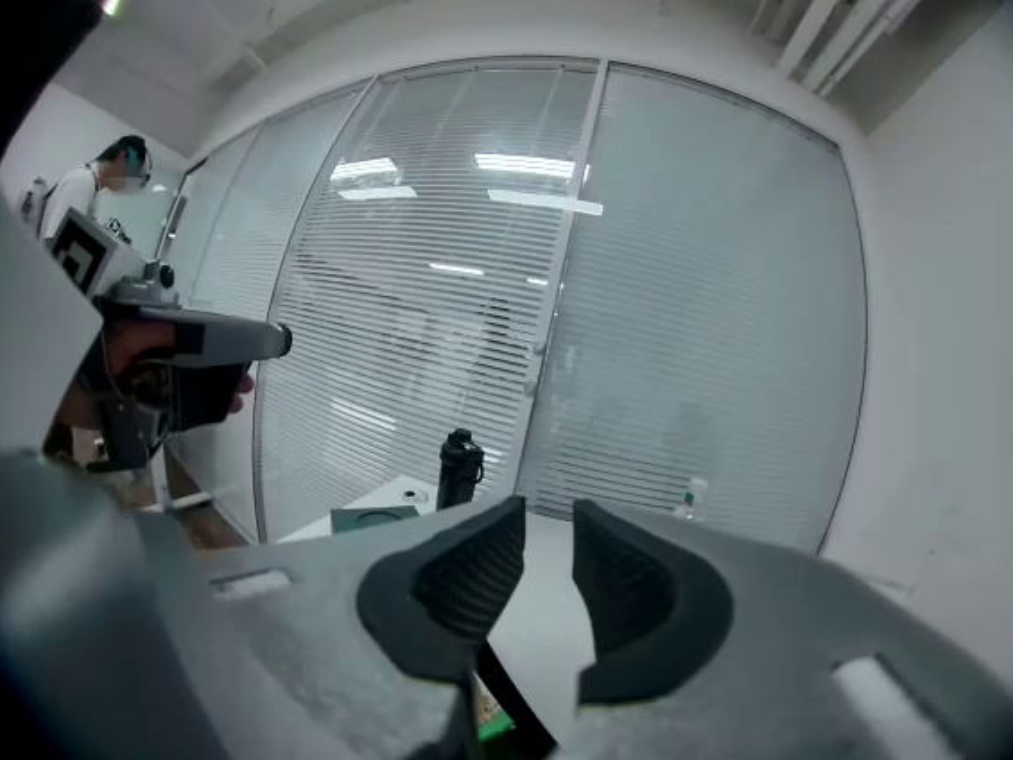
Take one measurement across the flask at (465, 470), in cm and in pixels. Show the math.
Physical span: about 8.5 cm
Opposite edges: (440, 468), (483, 472)
Apparent span = sqrt((483 - 440)^2 + (472 - 468)^2) = 43 px
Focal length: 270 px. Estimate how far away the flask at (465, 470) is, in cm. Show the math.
Depth = focal length * physical span / apparent span = 270 * 8.5 / 43 = 53.4 cm
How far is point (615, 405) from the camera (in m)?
0.679
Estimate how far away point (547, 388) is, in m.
0.701
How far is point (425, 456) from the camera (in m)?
0.727
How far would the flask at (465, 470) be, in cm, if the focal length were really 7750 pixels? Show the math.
Depth = focal length * physical span / apparent span = 7750 * 8.5 / 43 = 1532.0 cm
